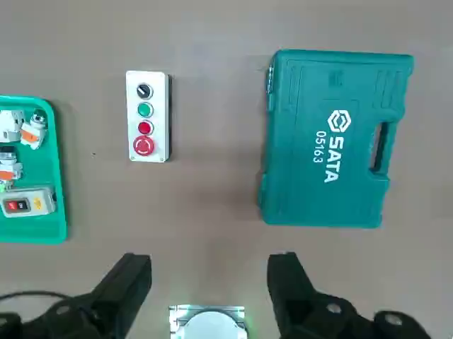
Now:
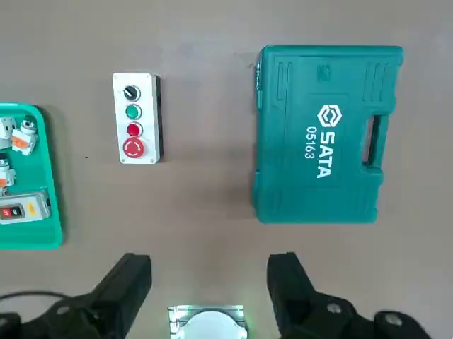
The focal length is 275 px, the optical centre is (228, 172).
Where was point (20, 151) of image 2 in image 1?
[28, 145]
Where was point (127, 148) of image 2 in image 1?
[137, 146]
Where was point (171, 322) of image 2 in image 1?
[171, 321]
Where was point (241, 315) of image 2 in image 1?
[241, 316]
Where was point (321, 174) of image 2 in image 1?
[329, 178]
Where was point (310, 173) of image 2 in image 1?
[318, 177]
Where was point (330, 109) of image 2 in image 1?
[340, 115]
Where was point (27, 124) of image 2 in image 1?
[37, 118]
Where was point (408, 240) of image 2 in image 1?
[410, 247]
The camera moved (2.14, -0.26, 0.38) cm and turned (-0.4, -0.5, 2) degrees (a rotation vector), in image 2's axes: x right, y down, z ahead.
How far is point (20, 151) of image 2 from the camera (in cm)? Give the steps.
In image 1: (28, 145)
Lens distortion: small
Without the rotation = (28, 145) rotated by (0.4, 0.5, -2) degrees = (31, 150)
Disparity in x = 31 - 20 = 11 px
Pixels from centre = 31 - 228 = -197 px
Depth = (focal length · move right - pixels from centre · move ahead) / disparity = (275 · 2.14 - (-197) · 0.38) / 11 = (588.5 - (-74.86)) / 11 = 663.36 / 11 = 60.3 cm
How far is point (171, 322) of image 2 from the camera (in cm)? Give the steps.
In image 1: (171, 321)
Lens distortion: small
Without the rotation = (171, 321) rotated by (0.4, 0.5, -2) degrees = (179, 320)
Disparity in x = 179 - 171 = 8 px, too small to triangulate
Estimated depth ≈ 72.5 cm
